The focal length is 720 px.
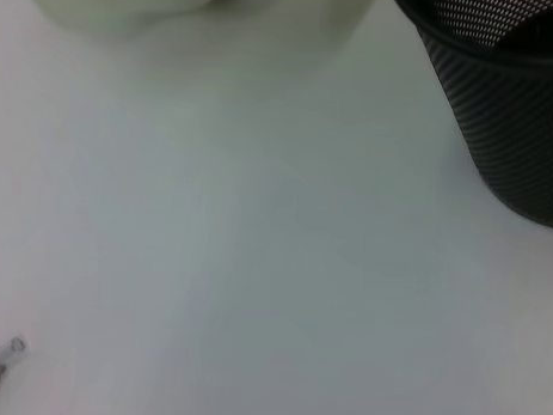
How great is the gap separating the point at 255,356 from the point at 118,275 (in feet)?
0.218

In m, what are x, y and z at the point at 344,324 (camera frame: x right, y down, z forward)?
(0.022, 0.038, 0.233)

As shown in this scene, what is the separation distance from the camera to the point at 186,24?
1.015 feet

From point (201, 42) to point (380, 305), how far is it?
139mm

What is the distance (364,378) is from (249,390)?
39 mm

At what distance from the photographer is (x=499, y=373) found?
0.685 ft

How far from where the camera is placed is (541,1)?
0.742 ft

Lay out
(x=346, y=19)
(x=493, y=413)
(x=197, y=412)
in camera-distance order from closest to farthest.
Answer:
(x=493, y=413)
(x=197, y=412)
(x=346, y=19)

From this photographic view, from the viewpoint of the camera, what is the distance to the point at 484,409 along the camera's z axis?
0.679ft

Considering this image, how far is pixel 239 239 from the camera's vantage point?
261mm

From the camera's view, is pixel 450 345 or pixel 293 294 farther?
pixel 293 294

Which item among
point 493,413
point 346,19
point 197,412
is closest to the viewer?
point 493,413

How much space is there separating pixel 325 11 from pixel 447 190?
9.4cm

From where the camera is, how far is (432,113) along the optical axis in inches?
9.75

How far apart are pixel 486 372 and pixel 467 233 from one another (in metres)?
0.043

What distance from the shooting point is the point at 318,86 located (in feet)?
0.890

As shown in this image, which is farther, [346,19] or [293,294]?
[346,19]

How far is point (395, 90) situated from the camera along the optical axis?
0.257m

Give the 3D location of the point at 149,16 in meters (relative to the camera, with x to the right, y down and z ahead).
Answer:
(-0.055, -0.084, 0.320)

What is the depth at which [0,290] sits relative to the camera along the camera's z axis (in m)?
0.297

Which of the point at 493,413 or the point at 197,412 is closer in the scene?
the point at 493,413

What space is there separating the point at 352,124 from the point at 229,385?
0.326 ft

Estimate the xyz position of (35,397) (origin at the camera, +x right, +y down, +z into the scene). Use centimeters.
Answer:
(-8.6, 6.8, 27.1)
